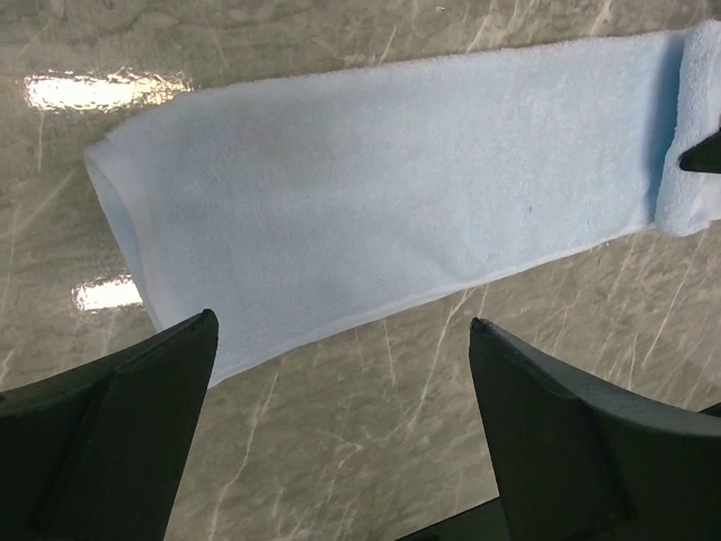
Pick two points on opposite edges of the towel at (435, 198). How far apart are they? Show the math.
Actual size ~ 16.5 cm
Edge pixels: (393, 64), (464, 287)
Size in the image = sqrt((464 - 393)**2 + (287 - 64)**2) = 234 px
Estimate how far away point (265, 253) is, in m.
0.274
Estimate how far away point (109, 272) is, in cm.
24.2
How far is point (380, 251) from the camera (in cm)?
30.2
